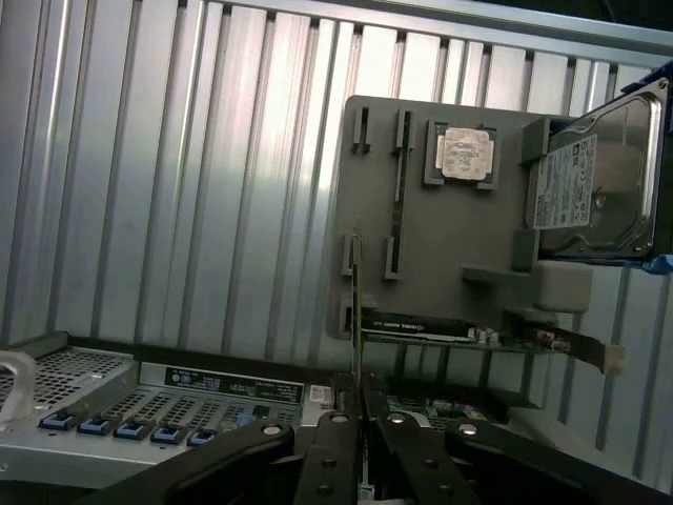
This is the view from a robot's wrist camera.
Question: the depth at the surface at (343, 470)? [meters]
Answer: around 0.081 m

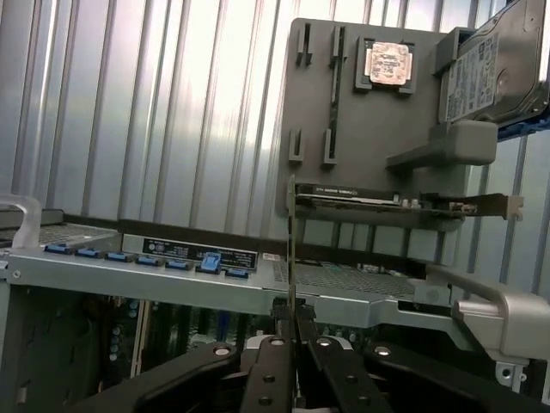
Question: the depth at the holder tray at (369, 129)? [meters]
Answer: around 0.367 m

